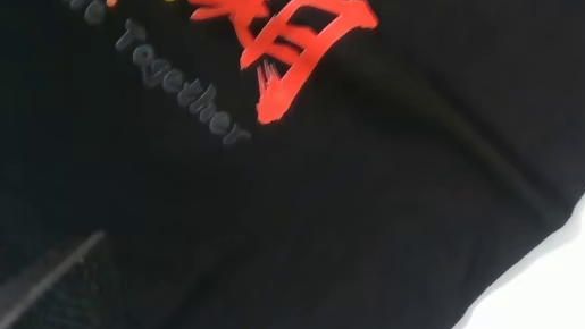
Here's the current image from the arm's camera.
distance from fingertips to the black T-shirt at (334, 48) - 15.3 cm
